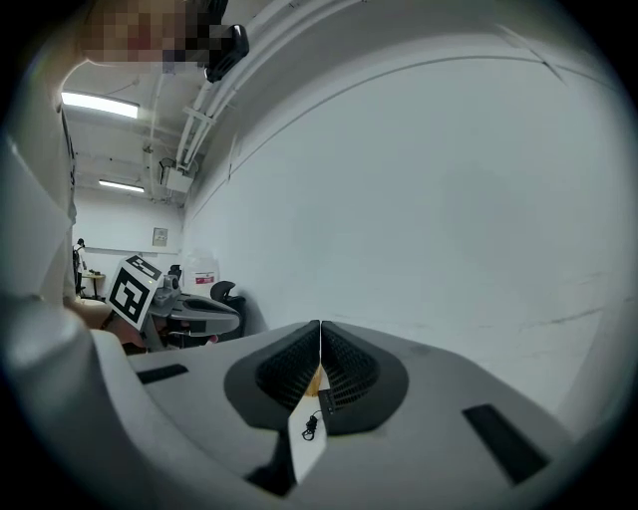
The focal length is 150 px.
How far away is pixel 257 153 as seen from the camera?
0.892 m

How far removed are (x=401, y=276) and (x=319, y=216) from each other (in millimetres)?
354

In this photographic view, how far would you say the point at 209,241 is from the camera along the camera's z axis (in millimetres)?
1380

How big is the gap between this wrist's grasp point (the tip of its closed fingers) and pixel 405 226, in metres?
0.402

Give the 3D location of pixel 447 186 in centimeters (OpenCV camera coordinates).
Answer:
(35.5, -18.5, 32.7)

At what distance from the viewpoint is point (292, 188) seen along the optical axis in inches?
25.90

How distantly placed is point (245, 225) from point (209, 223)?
2.963 feet

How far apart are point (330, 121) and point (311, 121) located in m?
0.133

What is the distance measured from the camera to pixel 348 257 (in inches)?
19.31

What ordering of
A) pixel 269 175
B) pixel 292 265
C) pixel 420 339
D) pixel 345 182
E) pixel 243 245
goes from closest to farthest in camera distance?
pixel 420 339, pixel 345 182, pixel 292 265, pixel 269 175, pixel 243 245

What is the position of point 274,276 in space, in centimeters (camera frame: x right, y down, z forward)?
(-21.8, 11.4, 69.8)

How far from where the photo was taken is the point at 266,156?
816 millimetres

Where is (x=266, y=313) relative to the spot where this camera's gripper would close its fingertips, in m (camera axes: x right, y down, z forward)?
(-0.270, 0.262, 0.619)

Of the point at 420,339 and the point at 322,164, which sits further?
the point at 322,164

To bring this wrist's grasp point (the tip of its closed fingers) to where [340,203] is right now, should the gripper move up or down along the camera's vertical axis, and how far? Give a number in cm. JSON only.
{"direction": "up", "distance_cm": 22.7}

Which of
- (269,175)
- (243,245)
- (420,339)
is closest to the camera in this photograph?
(420,339)

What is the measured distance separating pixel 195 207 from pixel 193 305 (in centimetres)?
280.2

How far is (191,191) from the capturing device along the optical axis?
8.550 feet

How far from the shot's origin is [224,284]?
0.788 meters

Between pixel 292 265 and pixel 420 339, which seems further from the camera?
pixel 292 265

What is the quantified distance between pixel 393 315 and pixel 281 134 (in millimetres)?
1059

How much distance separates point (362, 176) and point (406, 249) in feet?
0.926

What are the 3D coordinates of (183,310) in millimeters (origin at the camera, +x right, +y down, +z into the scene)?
(-185, 78, 155)

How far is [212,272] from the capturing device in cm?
111.1

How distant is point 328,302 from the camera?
523mm

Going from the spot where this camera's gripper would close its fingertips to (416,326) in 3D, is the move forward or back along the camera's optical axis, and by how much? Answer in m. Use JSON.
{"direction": "forward", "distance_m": 0.251}

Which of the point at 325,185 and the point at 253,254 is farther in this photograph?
the point at 253,254
